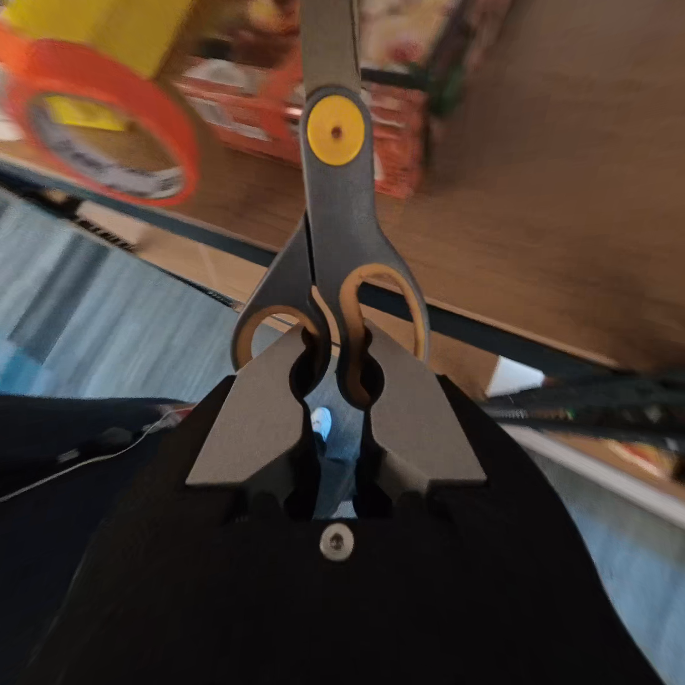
**Question:** Of pixel (676, 421) and pixel (466, 167), which sits deeper in the scene?
**Answer:** Pixel (676, 421).

**Question:** How much distance separates the camera from pixel (434, 63)? Give it in centimeters.
**Answer:** 16.4 centimeters.

**Question:** How far off is pixel (619, 483) from whoever took this picture? Give it in centimeters.
**Answer:** 98.8 centimeters.

**Question:** how much further back is pixel (111, 268) compared to pixel (381, 259)
Give it in centimeters.
**Answer:** 186.1 centimeters.

**Question:** What's the depth of pixel (46, 313) in this frame? Give it in centimeters.
**Answer:** 201.6 centimeters.

